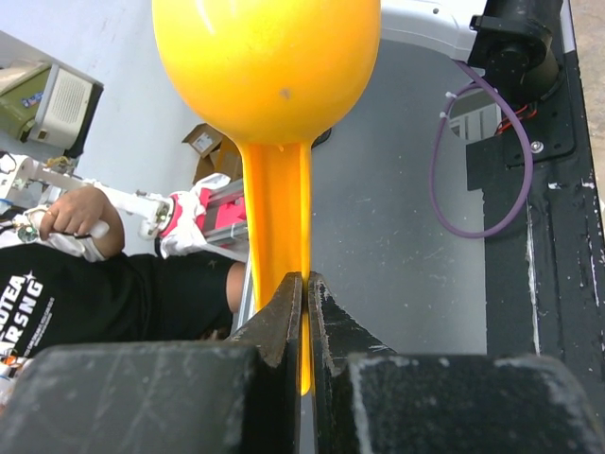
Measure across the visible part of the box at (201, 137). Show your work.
Real size ≈ 17.1 cm
Edges: (192, 130), (215, 148)
Size in pixels = sqrt((215 - 192)^2 + (148 - 130)^2) = 29 px
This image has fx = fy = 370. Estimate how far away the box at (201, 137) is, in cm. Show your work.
Depth = focal length * real size / size in pixels = 370 * 17.1 / 29 = 218.2 cm
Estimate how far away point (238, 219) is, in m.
0.82
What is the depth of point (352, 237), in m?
0.58
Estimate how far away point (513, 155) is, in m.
0.43
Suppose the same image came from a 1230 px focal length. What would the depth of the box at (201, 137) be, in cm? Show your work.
Depth = focal length * real size / size in pixels = 1230 * 17.1 / 29 = 725.3 cm
